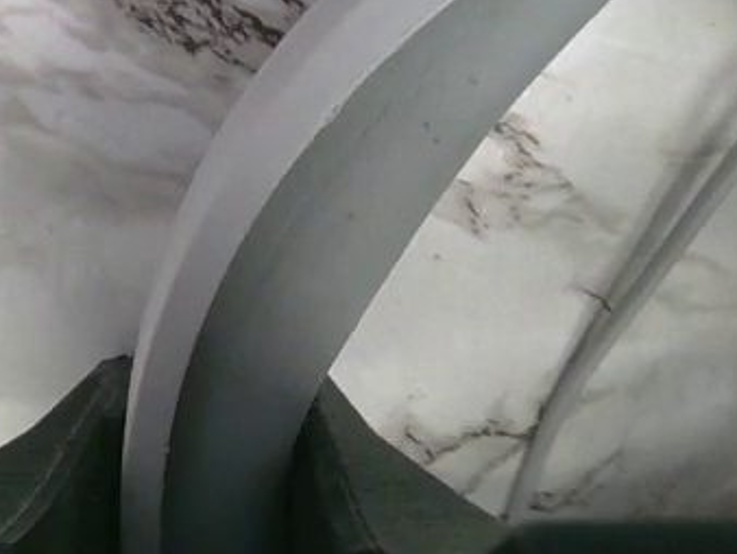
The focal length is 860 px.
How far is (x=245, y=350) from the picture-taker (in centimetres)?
11.3

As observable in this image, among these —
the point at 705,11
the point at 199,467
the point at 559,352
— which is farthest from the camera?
the point at 559,352

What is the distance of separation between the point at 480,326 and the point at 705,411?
6.3 cm

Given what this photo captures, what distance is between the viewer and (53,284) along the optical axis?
0.446 feet

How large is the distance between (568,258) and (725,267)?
0.03 metres

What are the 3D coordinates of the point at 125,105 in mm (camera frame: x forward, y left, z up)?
(124, 36, 26)

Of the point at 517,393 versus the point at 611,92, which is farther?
the point at 517,393

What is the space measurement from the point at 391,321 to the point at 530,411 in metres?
0.04

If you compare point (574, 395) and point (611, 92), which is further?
point (574, 395)

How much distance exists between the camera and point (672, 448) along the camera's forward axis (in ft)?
0.66

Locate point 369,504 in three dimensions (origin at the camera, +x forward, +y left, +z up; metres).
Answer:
(0.084, 0.000, -0.022)

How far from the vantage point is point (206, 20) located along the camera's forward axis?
12.2 cm

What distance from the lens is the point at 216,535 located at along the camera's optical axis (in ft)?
0.39

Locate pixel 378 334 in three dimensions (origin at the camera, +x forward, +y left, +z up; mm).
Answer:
(160, -1, -11)

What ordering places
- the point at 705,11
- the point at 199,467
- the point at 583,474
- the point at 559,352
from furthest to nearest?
1. the point at 583,474
2. the point at 559,352
3. the point at 705,11
4. the point at 199,467

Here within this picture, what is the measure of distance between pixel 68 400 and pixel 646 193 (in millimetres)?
107

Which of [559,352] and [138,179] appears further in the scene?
[559,352]

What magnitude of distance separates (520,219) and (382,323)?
0.03 m

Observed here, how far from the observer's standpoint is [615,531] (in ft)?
0.12

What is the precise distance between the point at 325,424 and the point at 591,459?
104 mm

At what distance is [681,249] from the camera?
17.0 cm

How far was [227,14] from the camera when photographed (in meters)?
0.12

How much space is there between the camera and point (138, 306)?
0.468ft
